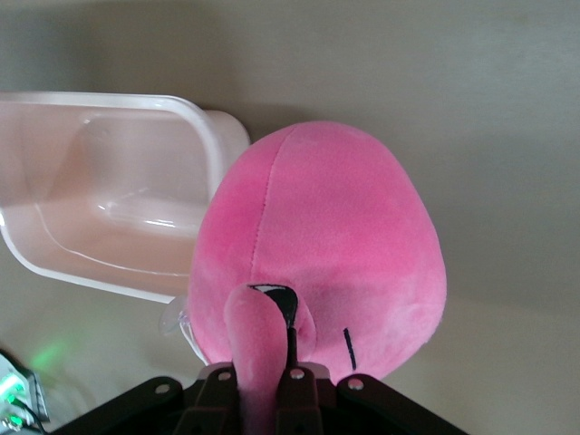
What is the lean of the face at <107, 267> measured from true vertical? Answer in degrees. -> 3
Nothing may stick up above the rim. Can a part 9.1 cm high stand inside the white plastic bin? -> Yes.
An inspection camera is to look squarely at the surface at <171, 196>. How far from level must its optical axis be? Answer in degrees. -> 89
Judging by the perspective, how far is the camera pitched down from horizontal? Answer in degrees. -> 64
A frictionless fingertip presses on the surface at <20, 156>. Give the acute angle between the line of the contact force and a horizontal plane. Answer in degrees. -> 1
